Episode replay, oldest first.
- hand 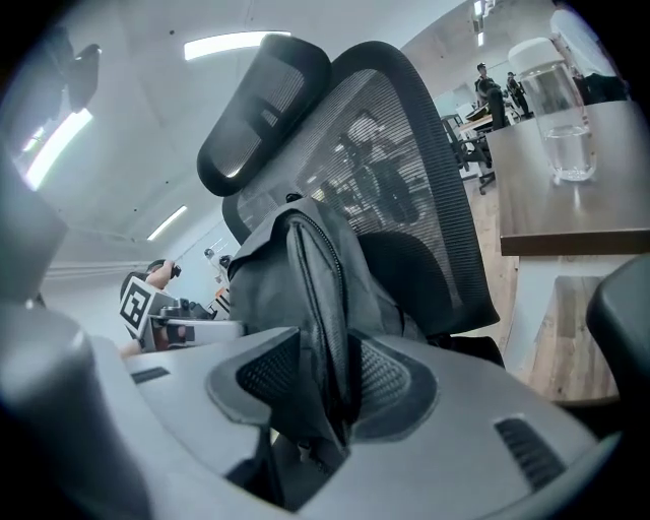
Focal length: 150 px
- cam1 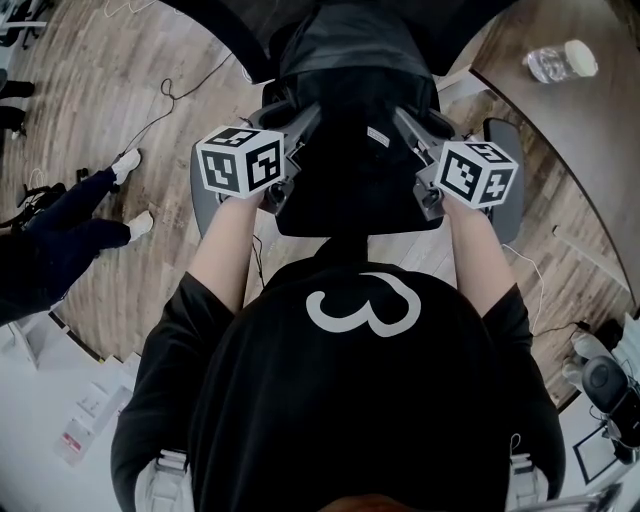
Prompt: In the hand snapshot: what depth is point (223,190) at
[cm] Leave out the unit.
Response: 31.6

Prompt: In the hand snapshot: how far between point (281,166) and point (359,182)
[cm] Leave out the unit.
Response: 16.2

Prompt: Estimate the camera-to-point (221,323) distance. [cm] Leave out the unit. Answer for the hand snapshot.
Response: 16.3

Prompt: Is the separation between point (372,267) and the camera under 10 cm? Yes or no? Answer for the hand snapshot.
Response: no

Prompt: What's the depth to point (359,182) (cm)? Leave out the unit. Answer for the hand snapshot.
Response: 21.4

